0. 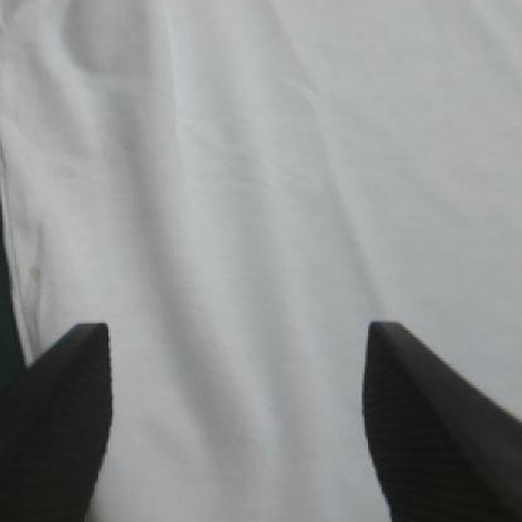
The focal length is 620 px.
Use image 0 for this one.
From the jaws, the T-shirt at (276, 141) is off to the right as seen in the photo.
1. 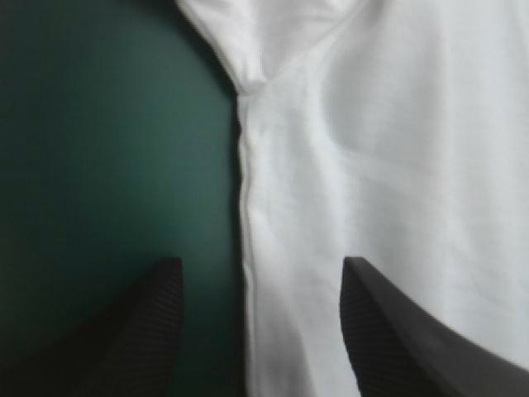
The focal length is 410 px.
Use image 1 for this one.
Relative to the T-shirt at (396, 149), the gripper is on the left.
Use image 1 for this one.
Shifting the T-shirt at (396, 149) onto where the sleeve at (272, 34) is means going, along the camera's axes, 4.9cm left, 4.1cm up and 1.0cm back.
